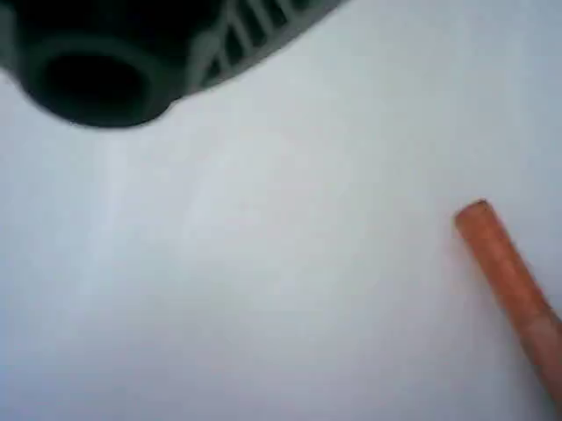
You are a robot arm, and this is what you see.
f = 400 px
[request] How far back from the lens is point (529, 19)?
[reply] approx. 17.2cm
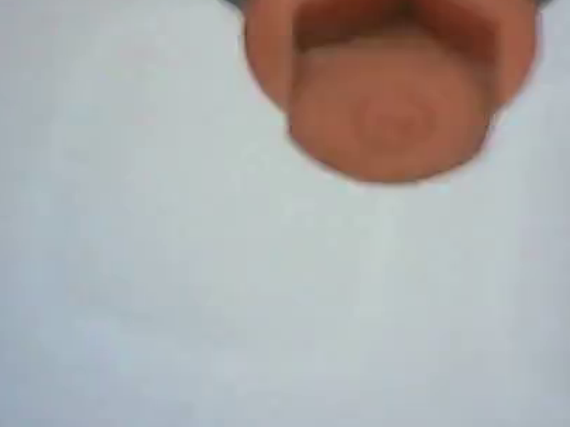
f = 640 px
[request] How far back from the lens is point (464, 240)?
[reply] approx. 23.3cm
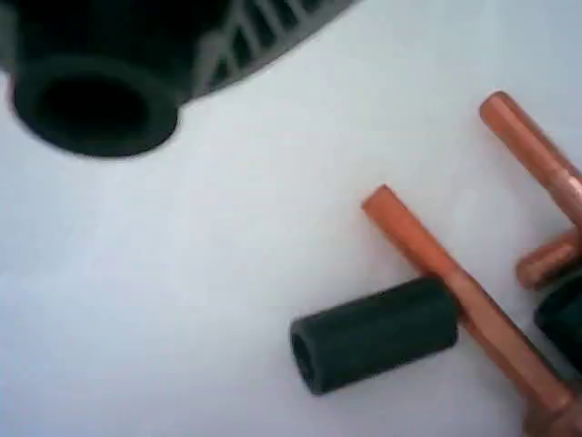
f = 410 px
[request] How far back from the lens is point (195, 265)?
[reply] approx. 24.1cm
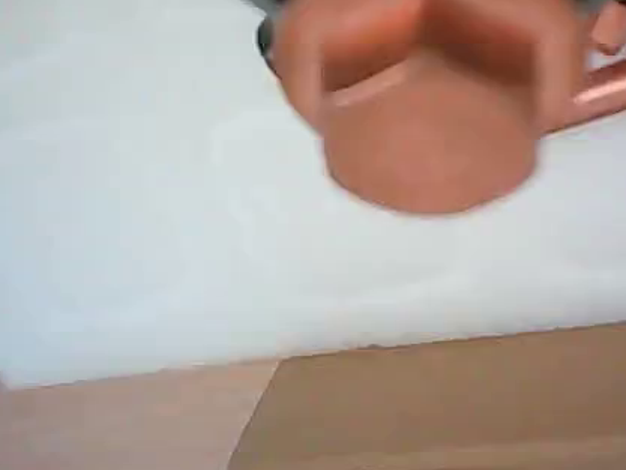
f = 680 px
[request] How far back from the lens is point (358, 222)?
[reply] approx. 26.7cm
